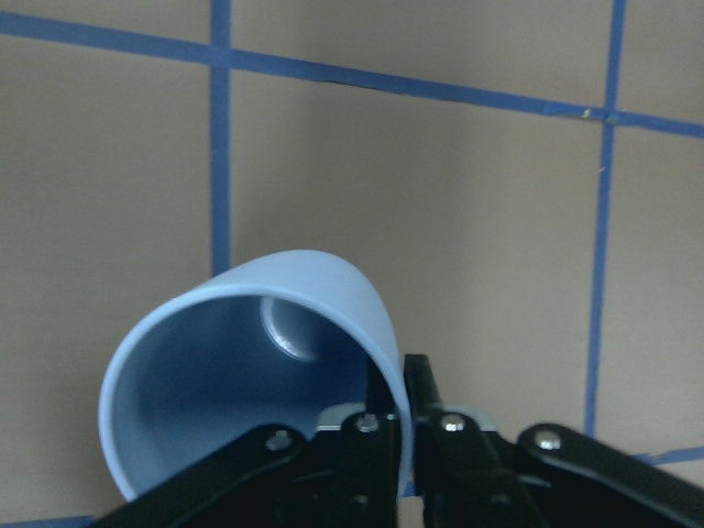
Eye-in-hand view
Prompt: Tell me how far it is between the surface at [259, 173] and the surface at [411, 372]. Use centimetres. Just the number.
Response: 15.4

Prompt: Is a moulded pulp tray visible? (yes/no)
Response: no

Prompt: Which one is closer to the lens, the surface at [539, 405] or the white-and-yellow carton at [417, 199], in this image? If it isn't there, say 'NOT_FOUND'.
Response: NOT_FOUND

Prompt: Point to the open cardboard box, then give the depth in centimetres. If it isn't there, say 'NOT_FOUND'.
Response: NOT_FOUND

